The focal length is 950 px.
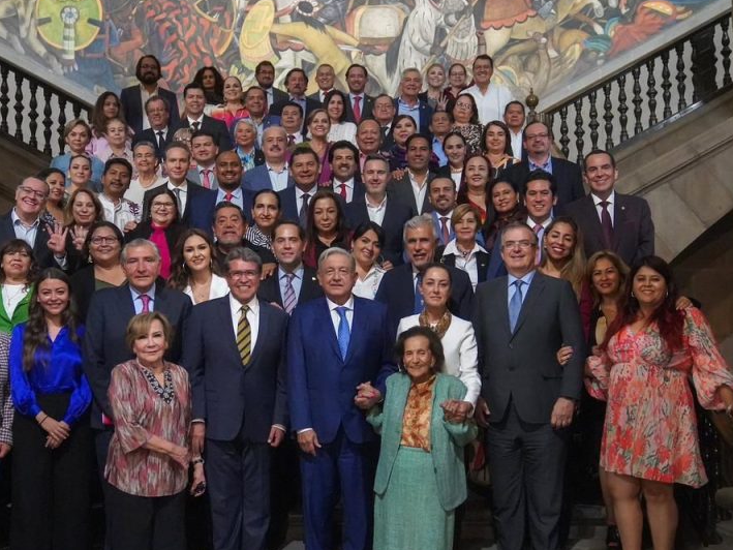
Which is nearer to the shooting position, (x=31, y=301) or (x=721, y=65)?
(x=31, y=301)

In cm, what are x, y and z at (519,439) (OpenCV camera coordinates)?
(73, 79, 458)

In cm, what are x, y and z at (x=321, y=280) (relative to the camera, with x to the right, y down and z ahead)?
(-23, 3, 471)

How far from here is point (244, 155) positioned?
24.7ft

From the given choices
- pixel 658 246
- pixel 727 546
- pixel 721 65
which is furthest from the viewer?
pixel 721 65

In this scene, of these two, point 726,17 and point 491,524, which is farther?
point 726,17

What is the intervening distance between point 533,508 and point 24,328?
2595 mm

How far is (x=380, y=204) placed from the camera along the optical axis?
20.9 ft

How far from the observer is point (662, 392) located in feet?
14.0

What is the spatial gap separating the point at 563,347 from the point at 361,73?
209 inches

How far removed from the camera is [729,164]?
898cm

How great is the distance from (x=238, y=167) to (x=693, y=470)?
3527 mm

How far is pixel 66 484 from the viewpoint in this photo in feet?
14.6

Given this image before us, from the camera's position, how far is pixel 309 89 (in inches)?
487

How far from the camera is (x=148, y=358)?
4.17 m

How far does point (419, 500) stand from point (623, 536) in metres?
0.97

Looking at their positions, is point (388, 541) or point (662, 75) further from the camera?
point (662, 75)

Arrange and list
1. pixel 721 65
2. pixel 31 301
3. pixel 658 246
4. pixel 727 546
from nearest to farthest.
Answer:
pixel 727 546, pixel 31 301, pixel 658 246, pixel 721 65

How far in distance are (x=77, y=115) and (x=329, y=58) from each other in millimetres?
3452

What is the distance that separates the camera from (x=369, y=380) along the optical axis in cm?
467

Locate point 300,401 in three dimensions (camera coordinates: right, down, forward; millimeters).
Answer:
(-318, 608, 4535)

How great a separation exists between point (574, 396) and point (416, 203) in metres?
2.47

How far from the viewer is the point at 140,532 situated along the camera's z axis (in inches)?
162
